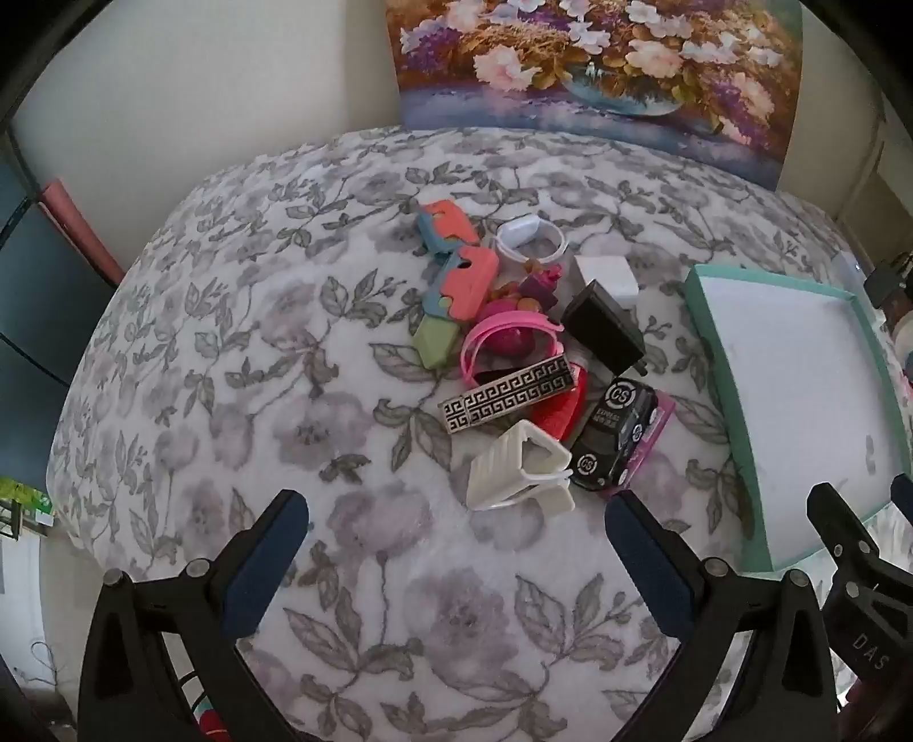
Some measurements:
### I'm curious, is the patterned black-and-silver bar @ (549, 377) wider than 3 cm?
No

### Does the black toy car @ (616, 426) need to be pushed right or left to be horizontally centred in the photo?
Left

